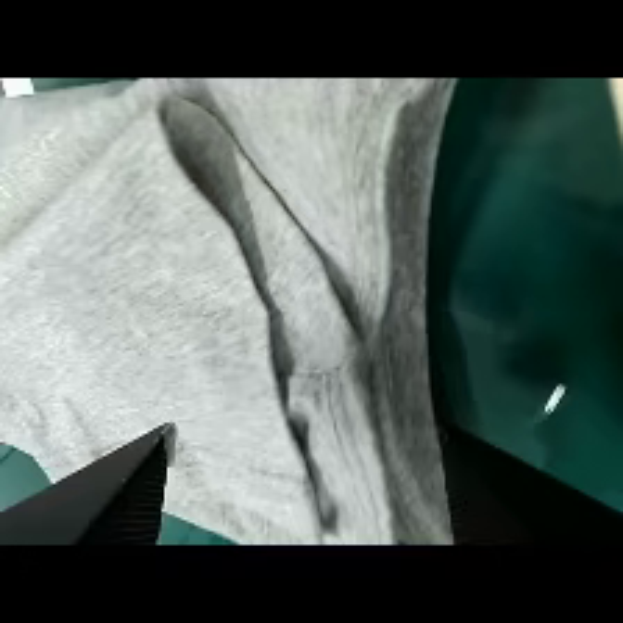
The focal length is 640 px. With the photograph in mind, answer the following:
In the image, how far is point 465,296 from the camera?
16.5 centimetres

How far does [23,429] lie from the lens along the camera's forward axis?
1.019 feet

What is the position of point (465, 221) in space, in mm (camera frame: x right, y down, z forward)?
(48, -31, 156)

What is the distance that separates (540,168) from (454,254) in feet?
0.094

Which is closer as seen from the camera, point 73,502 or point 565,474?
point 73,502

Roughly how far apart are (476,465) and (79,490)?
0.087 meters

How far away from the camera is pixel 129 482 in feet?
0.443

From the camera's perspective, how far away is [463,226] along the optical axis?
0.157m

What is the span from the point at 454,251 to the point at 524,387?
0.041 metres

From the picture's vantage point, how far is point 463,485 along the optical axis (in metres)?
0.157

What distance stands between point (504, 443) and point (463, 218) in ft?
0.215

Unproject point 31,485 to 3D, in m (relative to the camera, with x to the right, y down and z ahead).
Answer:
(-0.129, 0.076, 0.347)

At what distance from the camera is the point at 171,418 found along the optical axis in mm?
241

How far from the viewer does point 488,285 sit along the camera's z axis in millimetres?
161

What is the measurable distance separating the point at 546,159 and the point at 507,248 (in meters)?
0.022

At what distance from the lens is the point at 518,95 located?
0.139 metres

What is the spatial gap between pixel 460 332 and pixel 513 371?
0.017 metres

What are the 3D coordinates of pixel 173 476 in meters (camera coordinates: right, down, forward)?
(-0.039, 0.053, 0.256)

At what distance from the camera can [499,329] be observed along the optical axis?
0.165 metres
